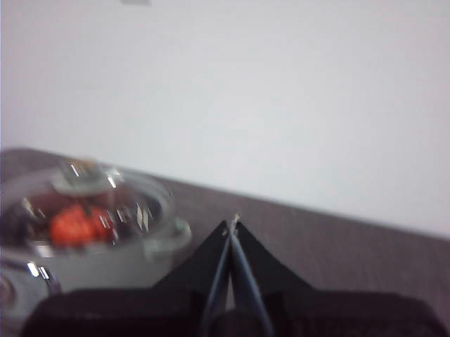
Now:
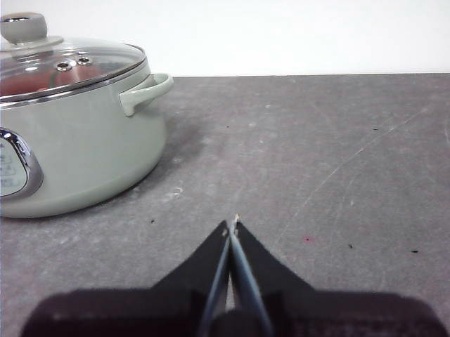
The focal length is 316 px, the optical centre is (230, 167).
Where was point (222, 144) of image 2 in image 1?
hidden
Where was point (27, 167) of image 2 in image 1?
hidden
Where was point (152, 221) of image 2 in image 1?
out of view
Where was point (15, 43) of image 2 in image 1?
[71, 185]
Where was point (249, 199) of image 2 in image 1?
out of view
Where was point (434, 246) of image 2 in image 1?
out of view
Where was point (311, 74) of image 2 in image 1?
[310, 207]
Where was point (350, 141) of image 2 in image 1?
hidden
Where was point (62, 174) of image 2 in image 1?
hidden
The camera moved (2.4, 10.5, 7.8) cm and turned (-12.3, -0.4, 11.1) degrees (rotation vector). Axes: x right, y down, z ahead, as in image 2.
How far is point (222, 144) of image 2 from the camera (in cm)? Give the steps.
Match in image 1: hidden, so can't triangulate
Estimated depth ≈ 47.2 cm
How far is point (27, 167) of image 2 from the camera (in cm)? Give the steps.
Match in image 1: hidden, so can't triangulate
Estimated depth ≈ 28.7 cm
